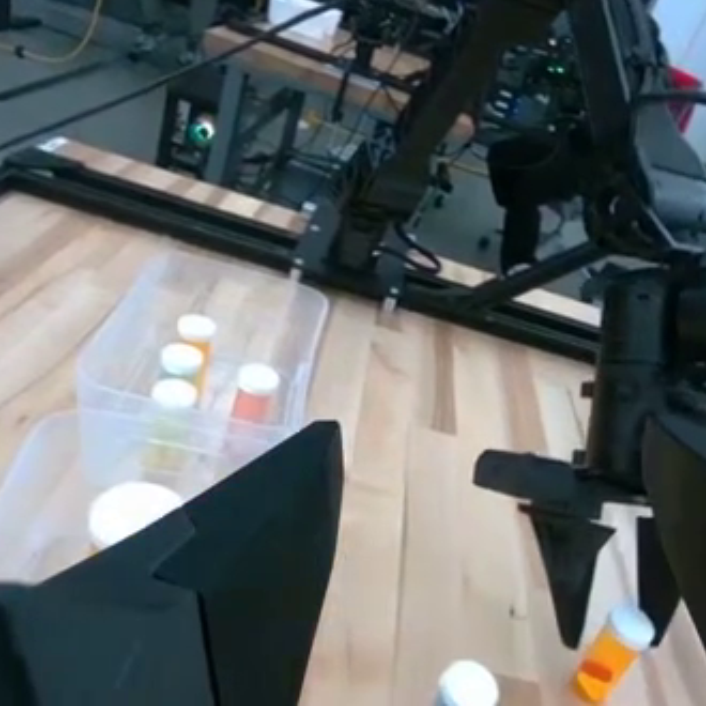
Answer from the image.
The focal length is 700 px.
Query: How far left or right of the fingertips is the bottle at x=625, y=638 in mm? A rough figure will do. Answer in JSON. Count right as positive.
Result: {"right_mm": 103}
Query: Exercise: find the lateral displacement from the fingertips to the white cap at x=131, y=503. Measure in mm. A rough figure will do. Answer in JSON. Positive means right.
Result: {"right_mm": -155}
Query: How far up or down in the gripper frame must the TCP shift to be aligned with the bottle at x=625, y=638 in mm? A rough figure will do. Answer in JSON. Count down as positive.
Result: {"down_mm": 246}
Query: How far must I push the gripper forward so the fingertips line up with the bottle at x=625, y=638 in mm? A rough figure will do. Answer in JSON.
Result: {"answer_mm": 213}
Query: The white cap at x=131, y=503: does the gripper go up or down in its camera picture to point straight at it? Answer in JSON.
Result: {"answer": "down"}
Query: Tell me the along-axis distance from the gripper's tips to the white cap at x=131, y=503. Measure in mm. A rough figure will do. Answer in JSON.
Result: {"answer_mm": 190}
